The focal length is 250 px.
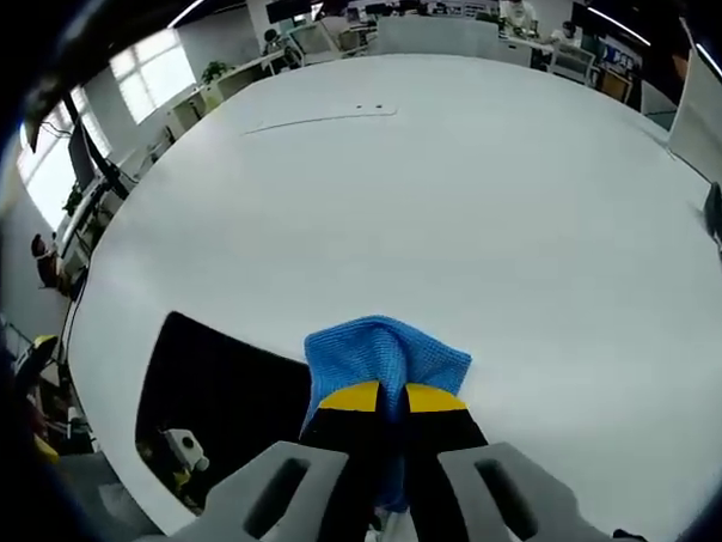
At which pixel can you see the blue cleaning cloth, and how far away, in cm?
[385, 353], 10.5 cm

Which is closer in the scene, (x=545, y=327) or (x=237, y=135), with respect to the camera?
(x=545, y=327)

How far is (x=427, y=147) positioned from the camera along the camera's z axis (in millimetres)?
243

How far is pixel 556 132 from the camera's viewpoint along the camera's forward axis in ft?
0.81

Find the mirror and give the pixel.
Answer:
[221,388]

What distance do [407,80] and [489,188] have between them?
0.36 metres

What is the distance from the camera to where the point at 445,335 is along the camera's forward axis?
13.9cm

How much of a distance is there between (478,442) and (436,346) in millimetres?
49

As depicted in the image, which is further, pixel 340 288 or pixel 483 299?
pixel 340 288

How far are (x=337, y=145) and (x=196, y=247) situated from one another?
0.646 feet

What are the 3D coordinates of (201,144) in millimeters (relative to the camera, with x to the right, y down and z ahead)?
(-348, -270, 411)

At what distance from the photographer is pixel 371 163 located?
0.788 feet

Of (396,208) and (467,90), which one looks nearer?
(396,208)

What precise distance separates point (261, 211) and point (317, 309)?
5.04 inches

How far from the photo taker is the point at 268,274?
0.19 metres

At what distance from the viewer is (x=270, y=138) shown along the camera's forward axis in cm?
32.5

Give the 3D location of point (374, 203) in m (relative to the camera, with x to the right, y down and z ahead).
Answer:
(0.011, -0.057, 0.207)

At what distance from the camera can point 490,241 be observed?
16.8 centimetres

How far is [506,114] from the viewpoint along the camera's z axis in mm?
279
